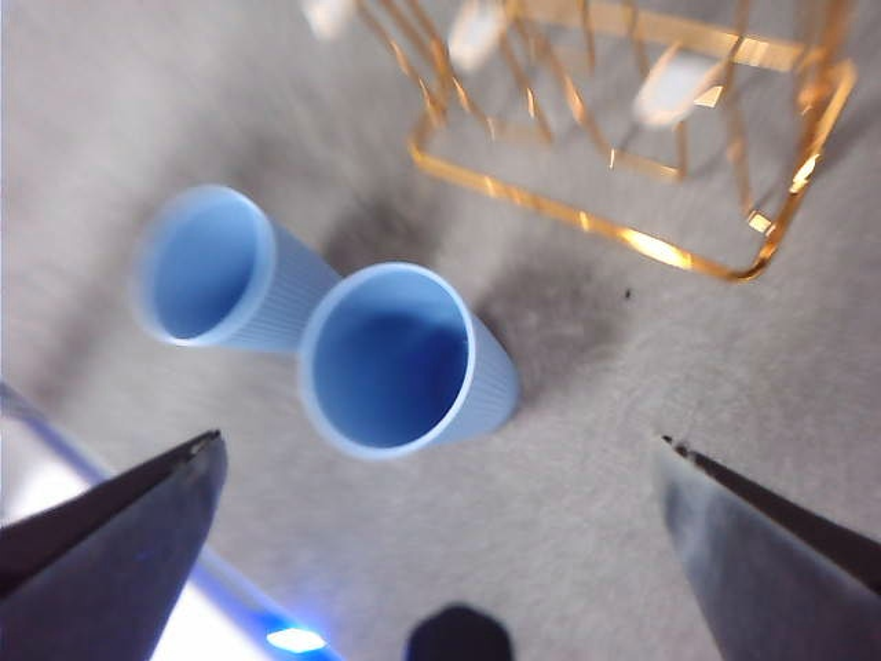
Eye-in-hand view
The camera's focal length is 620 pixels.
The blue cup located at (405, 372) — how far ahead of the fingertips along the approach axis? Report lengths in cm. 19.7 cm
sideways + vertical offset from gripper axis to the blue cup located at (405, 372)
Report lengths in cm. 2.5 cm left; 7.5 cm down
